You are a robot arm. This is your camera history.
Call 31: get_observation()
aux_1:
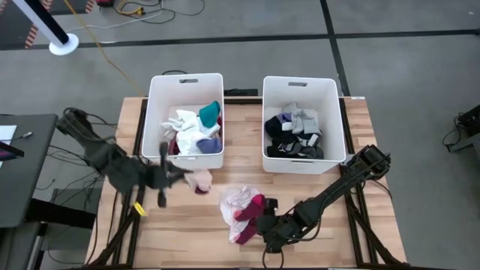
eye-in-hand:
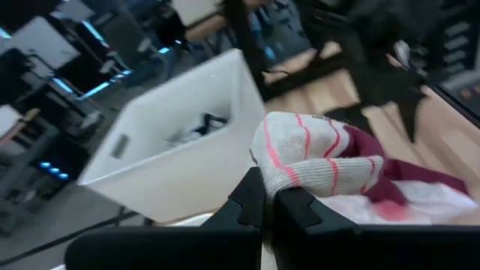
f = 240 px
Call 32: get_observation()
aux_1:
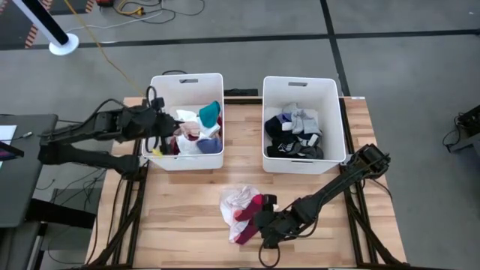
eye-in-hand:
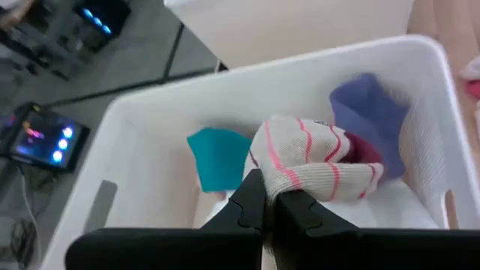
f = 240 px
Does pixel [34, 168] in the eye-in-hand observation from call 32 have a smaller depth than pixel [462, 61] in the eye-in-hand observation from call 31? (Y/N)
N
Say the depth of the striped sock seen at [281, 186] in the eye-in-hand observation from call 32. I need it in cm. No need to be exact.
8 cm
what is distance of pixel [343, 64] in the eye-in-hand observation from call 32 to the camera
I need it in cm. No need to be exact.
21 cm
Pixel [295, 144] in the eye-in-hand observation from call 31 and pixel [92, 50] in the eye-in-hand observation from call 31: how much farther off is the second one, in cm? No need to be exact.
358 cm
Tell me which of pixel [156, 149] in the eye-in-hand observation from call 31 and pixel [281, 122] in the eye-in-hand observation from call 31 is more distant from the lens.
pixel [156, 149] in the eye-in-hand observation from call 31
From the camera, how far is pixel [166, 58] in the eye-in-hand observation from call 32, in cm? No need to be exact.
246 cm
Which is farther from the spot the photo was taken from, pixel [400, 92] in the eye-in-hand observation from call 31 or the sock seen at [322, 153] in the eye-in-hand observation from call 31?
pixel [400, 92] in the eye-in-hand observation from call 31
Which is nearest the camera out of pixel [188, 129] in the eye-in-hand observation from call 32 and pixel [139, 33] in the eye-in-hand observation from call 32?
pixel [188, 129] in the eye-in-hand observation from call 32
